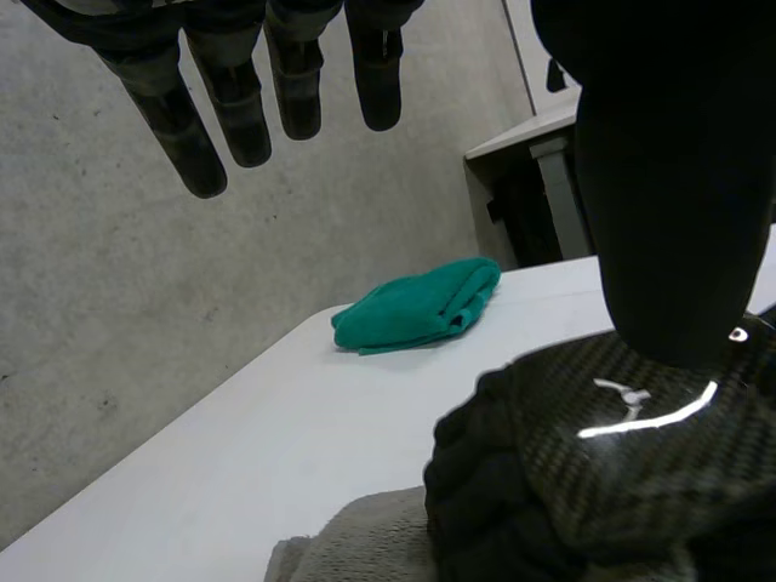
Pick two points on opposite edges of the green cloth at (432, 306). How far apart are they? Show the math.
True span ≈ 23.3 cm
Endpoints: (334, 335), (494, 288)
Span in the image = √((494 − 334)² + (335 − 288)²) = 167 px
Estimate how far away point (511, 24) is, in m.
2.41
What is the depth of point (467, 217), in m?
1.67
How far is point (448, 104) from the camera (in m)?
1.68
